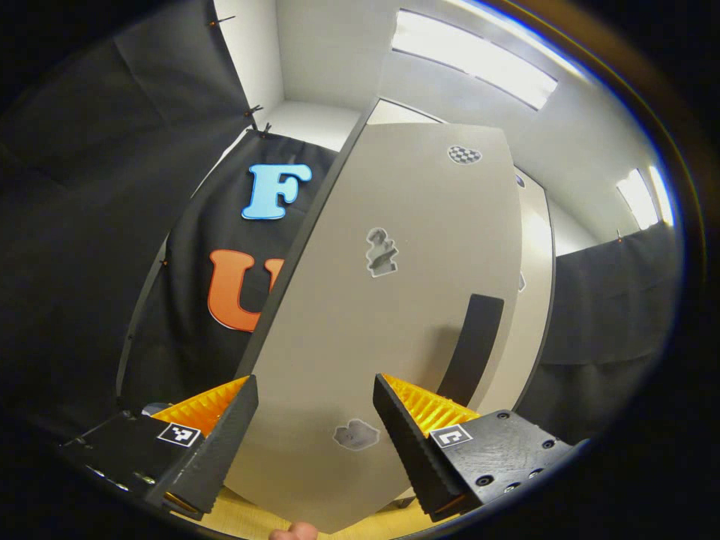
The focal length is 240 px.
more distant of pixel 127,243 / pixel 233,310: pixel 233,310
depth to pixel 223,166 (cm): 85.2
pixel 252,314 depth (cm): 78.0
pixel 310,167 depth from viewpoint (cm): 103.4
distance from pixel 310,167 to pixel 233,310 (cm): 80.9
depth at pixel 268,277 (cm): 84.9
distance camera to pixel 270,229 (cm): 89.9
